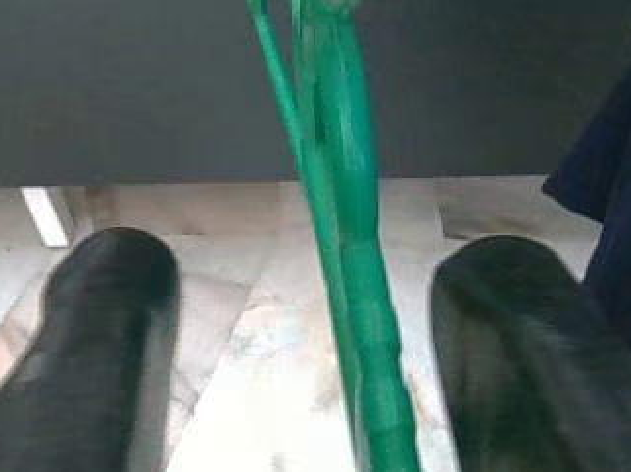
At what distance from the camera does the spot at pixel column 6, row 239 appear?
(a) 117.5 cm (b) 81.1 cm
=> a
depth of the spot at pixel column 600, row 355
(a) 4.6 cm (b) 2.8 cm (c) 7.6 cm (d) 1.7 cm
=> c
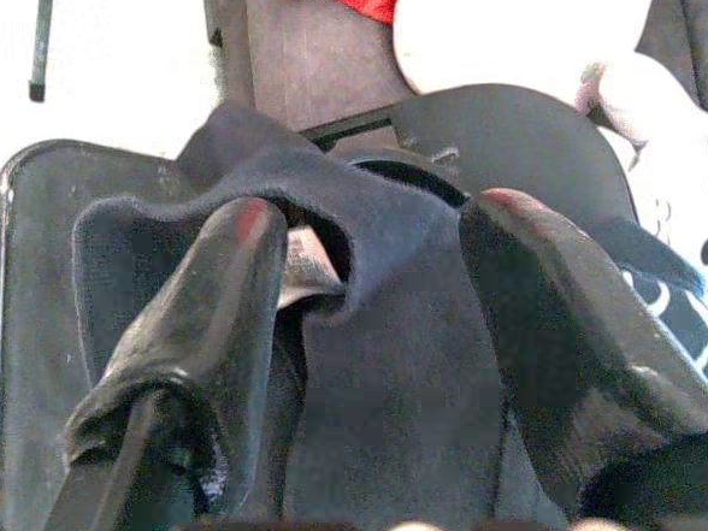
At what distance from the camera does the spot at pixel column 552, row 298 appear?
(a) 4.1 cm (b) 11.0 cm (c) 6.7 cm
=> c
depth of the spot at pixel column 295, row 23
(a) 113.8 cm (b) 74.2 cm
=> b
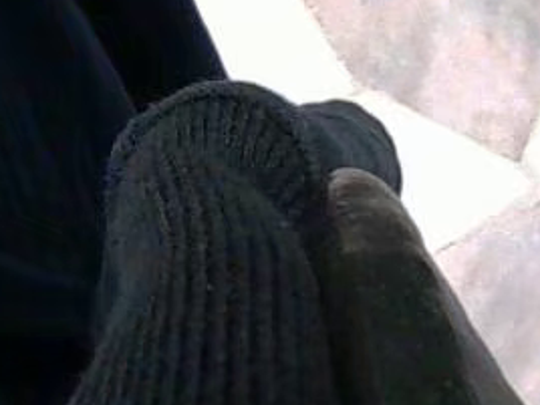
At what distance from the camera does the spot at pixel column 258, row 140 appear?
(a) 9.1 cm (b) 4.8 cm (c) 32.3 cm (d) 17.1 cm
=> a
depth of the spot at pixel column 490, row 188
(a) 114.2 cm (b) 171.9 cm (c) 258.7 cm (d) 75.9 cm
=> d
